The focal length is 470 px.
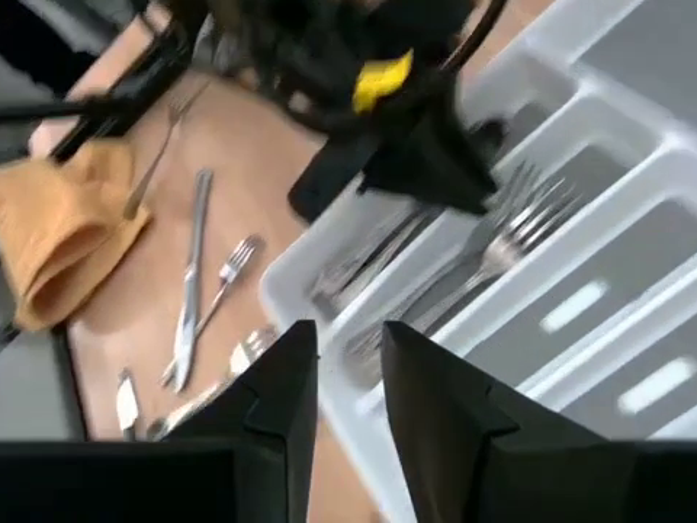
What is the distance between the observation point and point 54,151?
623 millimetres

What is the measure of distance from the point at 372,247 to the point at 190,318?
0.197 metres

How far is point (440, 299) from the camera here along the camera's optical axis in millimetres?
342

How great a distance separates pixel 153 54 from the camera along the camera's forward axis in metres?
0.595

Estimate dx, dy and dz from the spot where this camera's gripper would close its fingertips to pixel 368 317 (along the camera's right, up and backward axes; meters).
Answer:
(0.013, -0.023, -0.247)

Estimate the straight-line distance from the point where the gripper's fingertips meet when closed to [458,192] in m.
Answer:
0.194

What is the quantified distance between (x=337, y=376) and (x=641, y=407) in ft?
0.617

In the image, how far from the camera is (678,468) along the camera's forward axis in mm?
36

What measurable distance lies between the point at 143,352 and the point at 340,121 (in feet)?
1.109

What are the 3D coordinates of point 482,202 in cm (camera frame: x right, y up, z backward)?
(8.0, 3.6, -29.4)

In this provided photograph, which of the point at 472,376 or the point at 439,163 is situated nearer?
the point at 472,376

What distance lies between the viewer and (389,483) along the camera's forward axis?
30.2 cm

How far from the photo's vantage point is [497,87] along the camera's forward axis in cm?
34.7

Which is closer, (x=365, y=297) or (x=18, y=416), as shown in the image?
(x=365, y=297)

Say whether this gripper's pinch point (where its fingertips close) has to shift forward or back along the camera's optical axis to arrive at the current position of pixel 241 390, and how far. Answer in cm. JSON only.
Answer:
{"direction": "back", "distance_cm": 4.1}

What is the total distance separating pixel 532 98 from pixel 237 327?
12.02 inches

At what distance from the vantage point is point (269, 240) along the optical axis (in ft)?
1.449

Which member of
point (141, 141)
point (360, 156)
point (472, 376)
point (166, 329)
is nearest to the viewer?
point (472, 376)

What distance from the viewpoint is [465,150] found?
0.981 feet

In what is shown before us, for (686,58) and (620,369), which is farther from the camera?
(686,58)

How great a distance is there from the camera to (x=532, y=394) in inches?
11.79

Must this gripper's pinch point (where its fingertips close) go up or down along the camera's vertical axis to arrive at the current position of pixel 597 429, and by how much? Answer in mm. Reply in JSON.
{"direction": "down", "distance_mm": 78}

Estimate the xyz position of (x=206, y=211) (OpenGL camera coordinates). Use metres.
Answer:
(-0.150, 0.053, -0.491)

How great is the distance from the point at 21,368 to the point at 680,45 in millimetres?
2344

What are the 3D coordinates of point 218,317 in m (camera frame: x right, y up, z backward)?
(-0.123, -0.053, -0.440)

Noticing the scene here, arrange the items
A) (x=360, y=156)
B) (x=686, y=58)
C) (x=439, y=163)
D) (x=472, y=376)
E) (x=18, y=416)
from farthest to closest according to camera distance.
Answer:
(x=18, y=416) > (x=686, y=58) > (x=439, y=163) > (x=360, y=156) > (x=472, y=376)

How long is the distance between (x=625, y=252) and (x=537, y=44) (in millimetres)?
154
